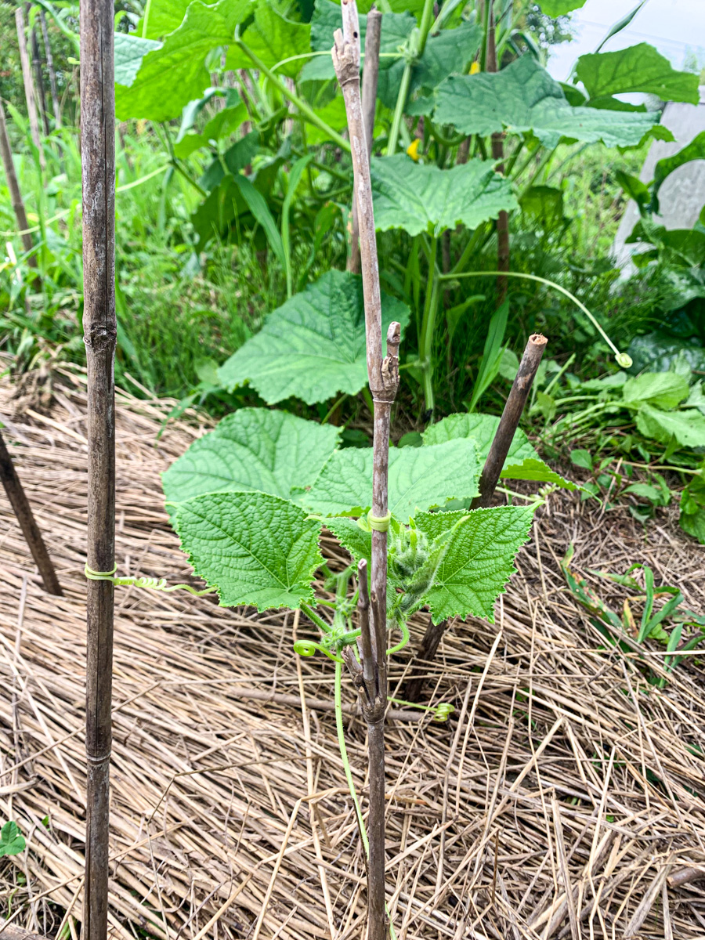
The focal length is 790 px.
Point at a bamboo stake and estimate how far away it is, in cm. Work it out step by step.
Location: (483, 494)
Edges: (407, 700), (540, 337)
Size in the image = sqrt((540 - 407)^2 + (700 - 337)^2) = 387 px
Physical size: about 34.4 cm
Distance from the camera = focal length * physical size / size in the image = 790 * 34.4 / 387 = 70.2 cm
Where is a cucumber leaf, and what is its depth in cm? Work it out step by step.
Location: (531, 108)
Edges: (437, 91), (649, 128)
Size in the image = sqrt((649 - 437)^2 + (128 - 91)^2) = 215 px
Physical size: about 28.9 cm
Distance from the camera = focal length * physical size / size in the image = 790 * 28.9 / 215 = 106.2 cm
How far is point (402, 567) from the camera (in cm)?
63.6
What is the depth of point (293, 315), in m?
1.173
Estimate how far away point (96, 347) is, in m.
0.550
